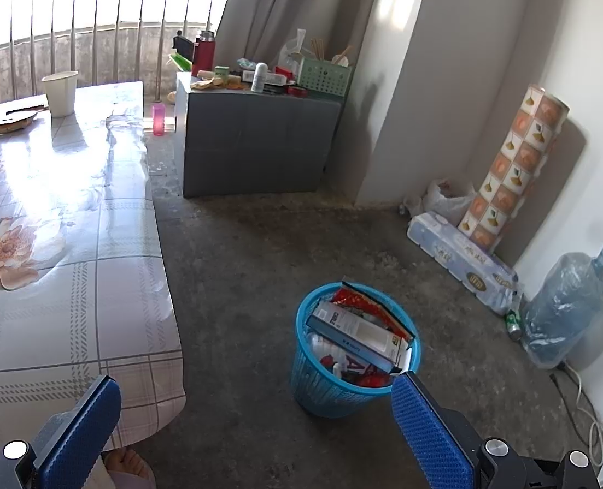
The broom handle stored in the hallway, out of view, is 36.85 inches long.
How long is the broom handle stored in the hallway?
The broom handle is 36.85 inches long.

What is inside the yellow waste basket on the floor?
The basket is blue; it holds discarded packaging.

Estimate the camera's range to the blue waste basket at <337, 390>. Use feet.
Approximately 1.7 ft.

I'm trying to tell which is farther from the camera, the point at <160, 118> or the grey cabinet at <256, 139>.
The point at <160, 118>.

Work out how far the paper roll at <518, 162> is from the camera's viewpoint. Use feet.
Approximately 3.5 ft.

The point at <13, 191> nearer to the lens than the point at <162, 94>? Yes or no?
Yes.

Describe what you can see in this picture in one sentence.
A room with a bare dark floor has a table with a shiny patterned cover on the left, a full bin in the middle, a cluttered cabinet at the back, and a tall patterned roll and a large plastic bottle along the right wall.

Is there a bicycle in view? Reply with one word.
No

